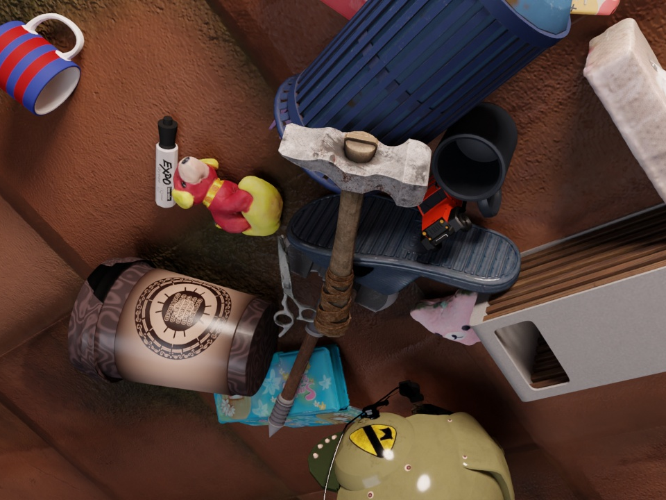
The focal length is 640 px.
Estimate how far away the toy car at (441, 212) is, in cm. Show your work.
Edges: (432, 176), (432, 249)
Physical size ≈ 7.6 cm
Size in the image = 249 - 176 = 73 px
Distance from the camera = focal length × physical size / size in the image = 640 × 7.6 / 73 = 66.6 cm
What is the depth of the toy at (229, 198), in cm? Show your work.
Edges: (173, 175), (280, 220)
Physical size ≈ 14.2 cm
Size in the image = √((280 - 173)² + (220 - 175)²) = 116 px
Distance from the camera = focal length × physical size / size in the image = 640 × 14.2 / 116 = 78.3 cm
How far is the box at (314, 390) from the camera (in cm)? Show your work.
Edges: (214, 400), (346, 382)
Physical size ≈ 19.9 cm
Size in the image = √((346 - 214)² + (400 - 382)²) = 133 px
Distance from the camera = focal length × physical size / size in the image = 640 × 19.9 / 133 = 95.8 cm
